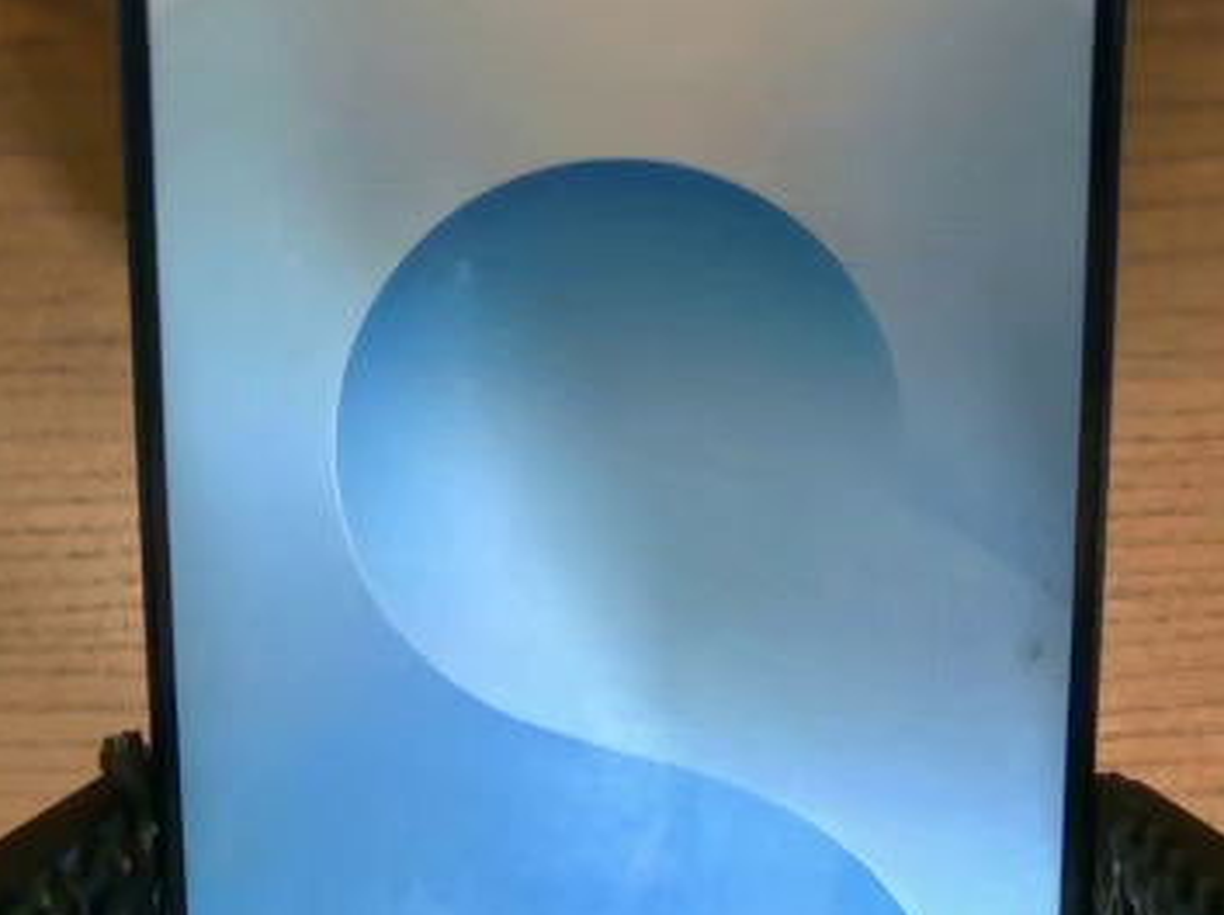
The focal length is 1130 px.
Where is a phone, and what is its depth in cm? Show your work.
Location: (625, 105)
Edges: (143, 447), (1104, 447)
Apparent size = 1104 - 143 = 961 px
Real size ≈ 7.0 cm
Depth = focal length × real size / apparent size = 1130 × 7.0 / 961 = 8.2 cm
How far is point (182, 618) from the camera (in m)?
0.083
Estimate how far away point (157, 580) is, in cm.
8.3
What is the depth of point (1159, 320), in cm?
12.3
